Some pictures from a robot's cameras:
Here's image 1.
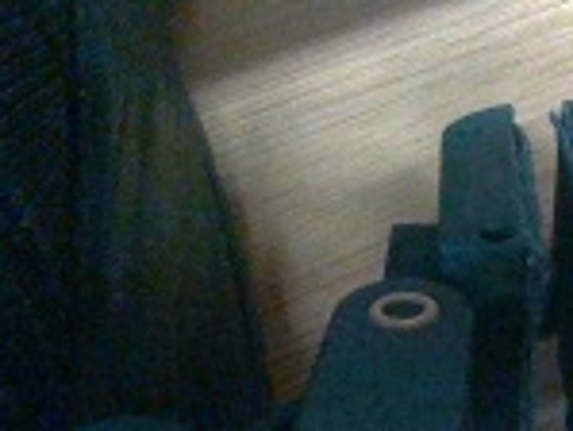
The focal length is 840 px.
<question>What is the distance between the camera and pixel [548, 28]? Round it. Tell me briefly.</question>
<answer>Looks like 13 centimetres.</answer>
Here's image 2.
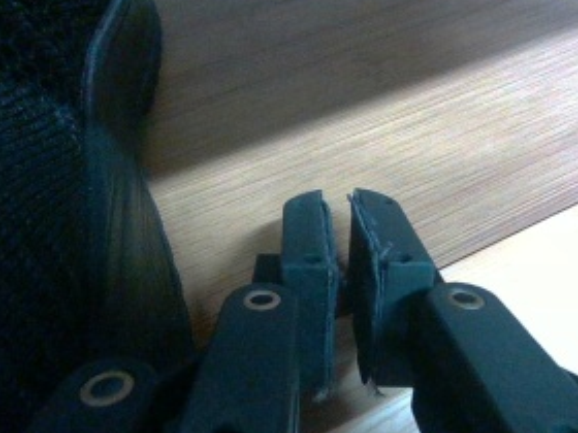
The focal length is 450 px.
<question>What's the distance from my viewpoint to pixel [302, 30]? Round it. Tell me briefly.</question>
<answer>17 centimetres, roughly.</answer>
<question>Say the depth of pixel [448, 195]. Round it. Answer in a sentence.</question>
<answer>I'd estimate 12 centimetres.</answer>
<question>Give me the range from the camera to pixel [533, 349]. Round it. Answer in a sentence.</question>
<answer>I'd say 6 centimetres.</answer>
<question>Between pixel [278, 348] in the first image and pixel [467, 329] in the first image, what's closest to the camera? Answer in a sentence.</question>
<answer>It's pixel [467, 329] in the first image.</answer>
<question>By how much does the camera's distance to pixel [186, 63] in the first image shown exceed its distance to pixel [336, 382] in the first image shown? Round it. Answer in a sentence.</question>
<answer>It's 8 centimetres farther away.</answer>
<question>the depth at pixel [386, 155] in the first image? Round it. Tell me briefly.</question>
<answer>Somewhere near 12 centimetres.</answer>
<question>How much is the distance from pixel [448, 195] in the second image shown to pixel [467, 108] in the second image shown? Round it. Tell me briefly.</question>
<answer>Around 4 centimetres, point to point.</answer>
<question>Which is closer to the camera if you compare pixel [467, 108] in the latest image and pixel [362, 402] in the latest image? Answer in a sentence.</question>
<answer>Pixel [362, 402] in the latest image is closer.</answer>
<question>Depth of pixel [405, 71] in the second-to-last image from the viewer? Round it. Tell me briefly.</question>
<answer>Around 13 centimetres.</answer>
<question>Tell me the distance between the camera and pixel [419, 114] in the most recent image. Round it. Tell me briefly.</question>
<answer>14 centimetres.</answer>
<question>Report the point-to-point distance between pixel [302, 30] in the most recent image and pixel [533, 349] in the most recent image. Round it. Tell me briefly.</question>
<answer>Roughly 14 centimetres in a straight line.</answer>
